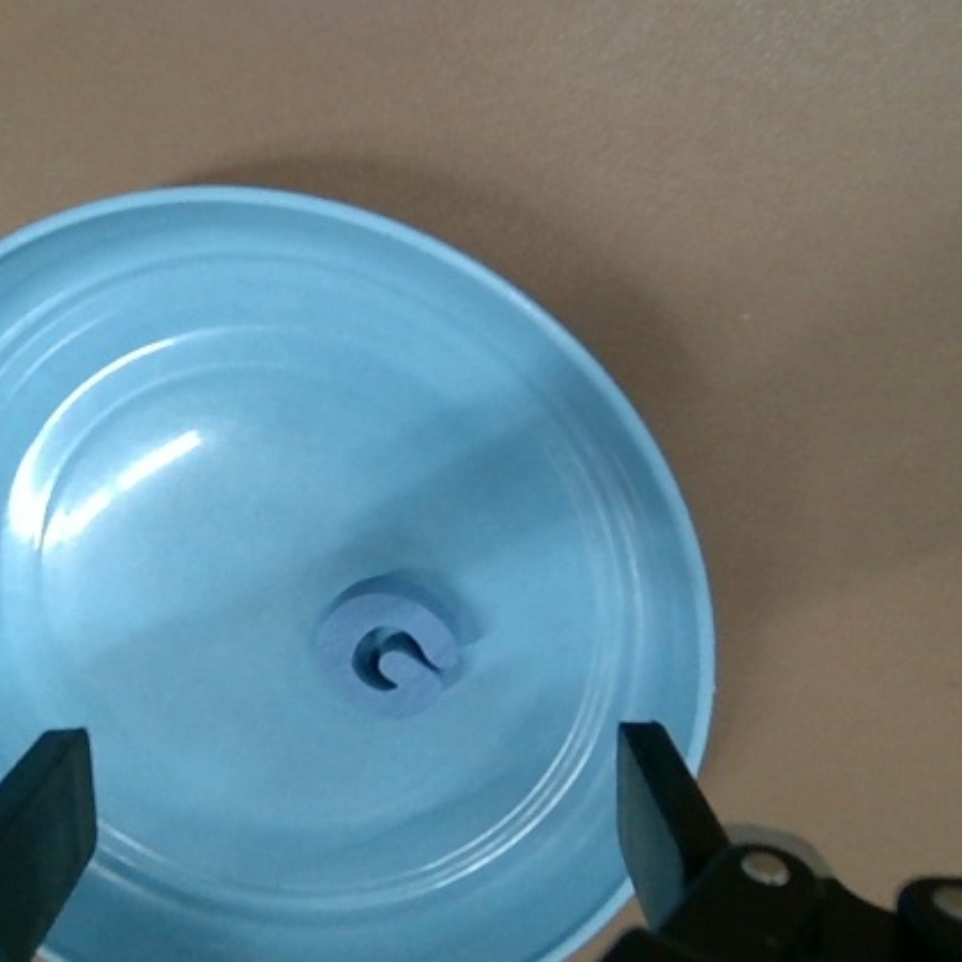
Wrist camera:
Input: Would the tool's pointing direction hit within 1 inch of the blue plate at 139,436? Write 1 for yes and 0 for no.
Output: 0
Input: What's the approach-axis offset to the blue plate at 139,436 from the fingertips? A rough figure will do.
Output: 5 centimeters
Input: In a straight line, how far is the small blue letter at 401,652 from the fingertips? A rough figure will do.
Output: 4 centimeters
